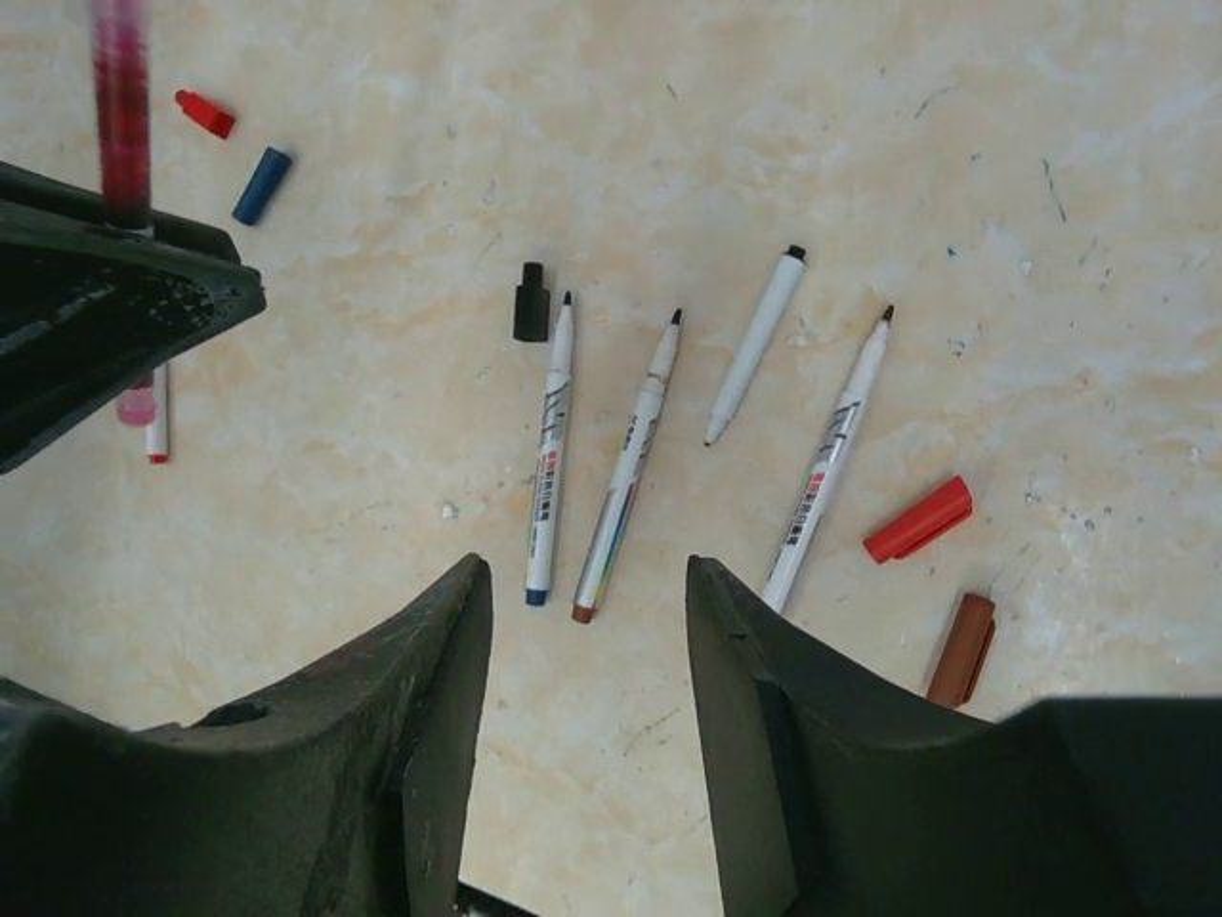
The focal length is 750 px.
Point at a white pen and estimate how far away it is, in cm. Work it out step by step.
Pixel: (625, 482)
Edge pixels: (581, 621), (680, 309)
Size in the image = √((680 - 581)² + (621 - 309)²) = 327 px
Physical size ≈ 13.4 cm
Distance from the camera = focal length · physical size / size in the image = 750 · 13.4 / 327 = 30.7 cm
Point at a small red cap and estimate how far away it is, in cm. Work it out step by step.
Pixel: (948, 505)
Edge pixels: (873, 556), (968, 492)
Size in the image = √((968 - 873)² + (556 - 492)²) = 115 px
Physical size ≈ 4.0 cm
Distance from the camera = focal length · physical size / size in the image = 750 · 4.0 / 115 = 26.1 cm
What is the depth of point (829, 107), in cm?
29.1
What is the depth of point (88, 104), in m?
0.427
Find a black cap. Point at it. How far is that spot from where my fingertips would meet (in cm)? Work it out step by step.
Where the fingertips would meet: at (592, 566), depth ≈ 14.9 cm
Black cap: at (531, 306), depth ≈ 32.0 cm
Ahead = object depth - fingertip depth = 32.0 - 14.9 = 17.1 cm
Right of the fingertips ≈ -3.0 cm
Down from the fingertips ≈ -8.8 cm
Straight-line distance = √(ahead² + right² + down²) = √(17.1² + (-3.0)² + (-8.8)²) = 19.5 cm
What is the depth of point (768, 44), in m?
0.299
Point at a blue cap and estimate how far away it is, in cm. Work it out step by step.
Pixel: (273, 167)
Edge pixels: (241, 222), (282, 151)
Size in the image = √((282 - 241)² + (222 - 151)²) = 82 px
Physical size ≈ 4.2 cm
Distance from the camera = focal length · physical size / size in the image = 750 · 4.2 / 82 = 38.4 cm
